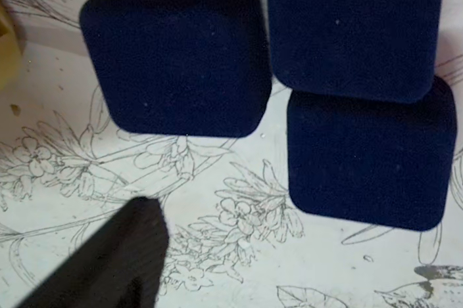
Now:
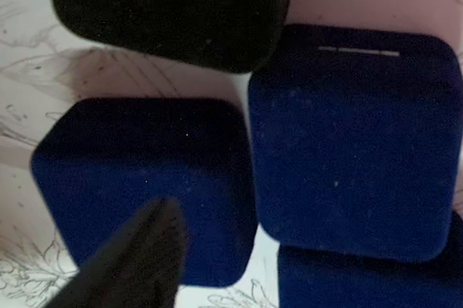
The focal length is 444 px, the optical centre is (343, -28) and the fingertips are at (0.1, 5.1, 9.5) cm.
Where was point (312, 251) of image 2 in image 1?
[317, 95]
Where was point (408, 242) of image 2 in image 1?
[399, 81]
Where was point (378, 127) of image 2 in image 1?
out of view
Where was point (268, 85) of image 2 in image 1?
out of view
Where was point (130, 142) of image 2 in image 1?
out of view
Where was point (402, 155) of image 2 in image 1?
out of view
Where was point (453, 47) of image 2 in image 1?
out of view
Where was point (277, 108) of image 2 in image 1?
out of view
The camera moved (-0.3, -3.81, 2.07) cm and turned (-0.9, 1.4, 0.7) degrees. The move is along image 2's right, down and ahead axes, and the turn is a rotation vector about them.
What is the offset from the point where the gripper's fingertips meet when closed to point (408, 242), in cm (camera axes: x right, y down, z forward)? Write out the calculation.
Same point in image 1: (399, 81)
Lens distortion: small
With the camera's turn undone = (399, 81) rotated by (0.9, -1.4, -0.7) degrees = (389, 73)
Disparity in y = 73 - 242 = -169 px
Pixels from centre = 73 - (-28) = 101 px
Depth = (focal length · move down - pixels from centre · move ahead) / disparity = (444 · (-3.81) - 101 · 2.07) / (-169) = (-1691.64 - 209.07) / (-169) = -1900.71 / (-169) = 11.2 cm
Right of the camera ≈ 1.6 cm
Down from the camera ≈ 6.3 cm
From the fingertips = (right, down, depth) - fingertips = (1.6, 6.3, 11.2) - (0.1, 5.1, 9.5) = (1.5, 1.2, 1.7) cm
Between the fingers? no
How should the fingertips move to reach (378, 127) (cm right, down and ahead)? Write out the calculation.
Same point in image 1: out of view, so can't triangulate
Depth ≈ 10.7 cm
Right of the camera ≈ 0.9 cm
Down from the camera ≈ 3.5 cm
From the fingertips = (right, down, depth) - fingertips = (0.9, 3.5, 10.7) - (0.1, 5.1, 9.5) = (0.8, -1.6, 1.2) cm
Between the fingers? no
